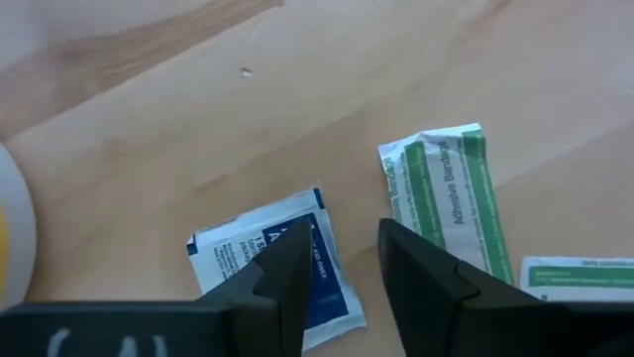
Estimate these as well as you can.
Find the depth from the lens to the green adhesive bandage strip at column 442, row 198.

109 millimeters

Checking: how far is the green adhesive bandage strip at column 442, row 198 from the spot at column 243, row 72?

80 millimeters

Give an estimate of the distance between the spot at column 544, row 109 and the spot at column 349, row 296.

92 millimeters

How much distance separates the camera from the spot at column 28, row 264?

105 millimeters

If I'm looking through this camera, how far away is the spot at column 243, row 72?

109 millimeters

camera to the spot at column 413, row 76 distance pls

108 millimeters

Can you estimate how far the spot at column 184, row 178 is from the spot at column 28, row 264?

58 millimeters

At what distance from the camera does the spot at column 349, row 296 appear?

111 millimeters

